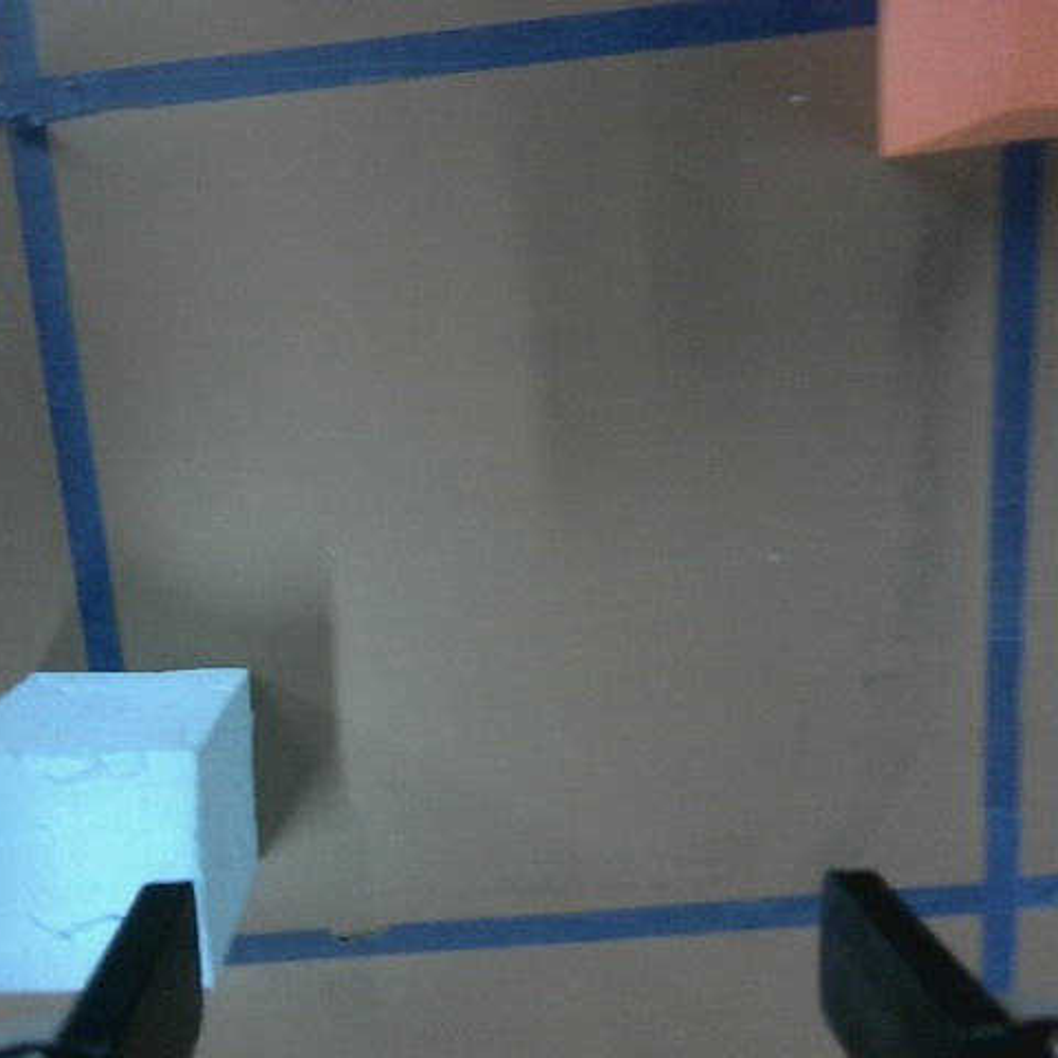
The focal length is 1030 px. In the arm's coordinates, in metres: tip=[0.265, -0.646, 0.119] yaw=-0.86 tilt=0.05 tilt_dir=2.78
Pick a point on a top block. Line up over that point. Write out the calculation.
Top block: pixel (98, 783)
Going straight down, the gripper lands at: (490, 683)
Offset right in the image ≈ -0.087 m
Offset up in the image ≈ -0.004 m
Image right, in the arm's axes = (cos(yaw), sin(yaw)) = (cos(-0.86), sin(-0.86)) = (0.652, -0.758)
Image up, in the arm's axes = (-sin(yaw), cos(yaw)) = (0.758, 0.652)
Move = offset right · image right + offset up · image up = -0.087 · (0.652, -0.758) + (-0.004) · (0.758, 0.652) = (-0.060, 0.063) m
Target = tip + move = (0.265, -0.646) + (-0.060, 0.063) = (0.205, -0.583) m
Distance to move = √((-0.060)² + 0.063²) = 0.087 m
Lined up before the move (within 0.02 m)? 0.087 ≥ 0.02, so no
